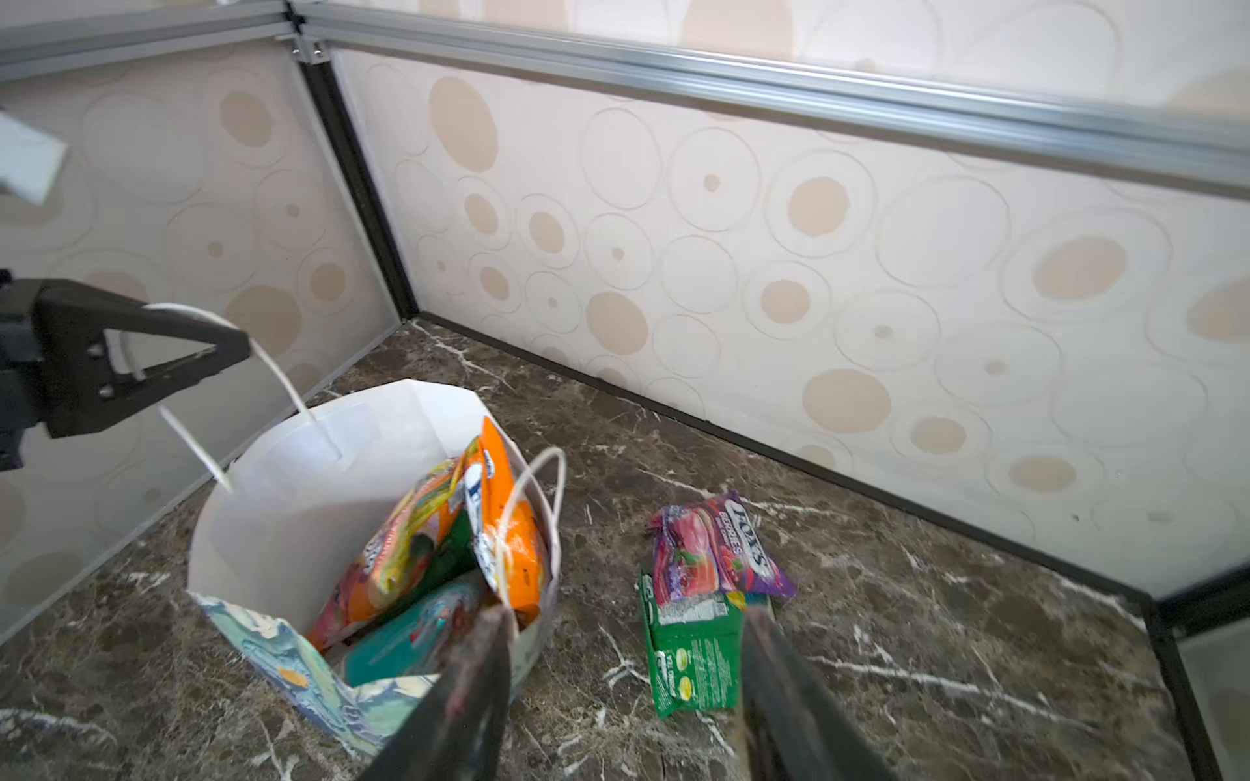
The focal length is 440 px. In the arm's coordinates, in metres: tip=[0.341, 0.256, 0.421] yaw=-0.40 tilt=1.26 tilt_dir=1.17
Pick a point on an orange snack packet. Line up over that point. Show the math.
Orange snack packet: pixel (488, 470)
Going straight down, the gripper lands: below the picture
Error right in the picture ≈ -0.094 m
Error up in the picture ≈ 0.161 m
Picture right, in the arm's axes = (cos(yaw), sin(yaw)) = (cos(-0.40), sin(-0.40)) = (0.921, -0.389)
Picture up, in the arm's axes = (-sin(yaw), cos(yaw)) = (0.389, 0.921)
Move = error right · picture right + error up · picture up = -0.094 · (0.921, -0.389) + 0.161 · (0.389, 0.921) = (-0.024, 0.185) m
New position = tip + move = (0.341, 0.256) + (-0.024, 0.185) = (0.317, 0.441) m
Distance to move = √((-0.024)² + 0.185²) = 0.187 m
Lined up before moving (within 0.02 m)? 0.187 ≥ 0.02, so no
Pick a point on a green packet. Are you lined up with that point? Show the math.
Green packet: pixel (692, 627)
Going straight down, the gripper lands: below the picture
Error right in the picture ≈ 0.083 m
Error up in the picture ≈ 0.125 m
Picture right, in the arm's axes = (cos(yaw), sin(yaw)) = (cos(-0.40), sin(-0.40)) = (0.921, -0.389)
Picture up, in the arm's axes = (-sin(yaw), cos(yaw)) = (0.389, 0.921)
Move = error right · picture right + error up · picture up = 0.083 · (0.921, -0.389) + 0.125 · (0.389, 0.921) = (0.125, 0.083) m
New position = tip + move = (0.341, 0.256) + (0.125, 0.083) = (0.466, 0.339) m
Distance to move = √(0.125² + 0.083²) = 0.150 m
Lined up (within 0.02 m)? 0.150 ≥ 0.02, so no
